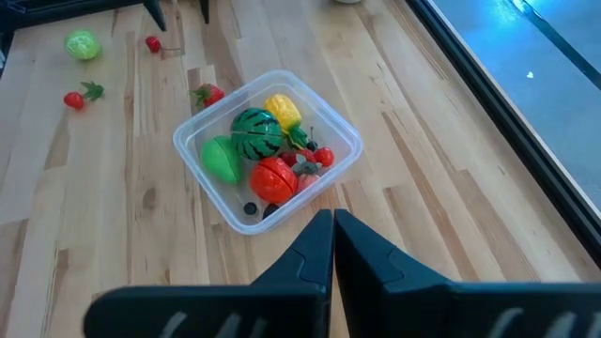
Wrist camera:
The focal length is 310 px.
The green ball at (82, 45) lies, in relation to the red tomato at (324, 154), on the left side of it in the image.
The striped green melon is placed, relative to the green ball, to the right in this shot.
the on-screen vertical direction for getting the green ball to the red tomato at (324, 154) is down
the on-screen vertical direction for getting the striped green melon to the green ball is up
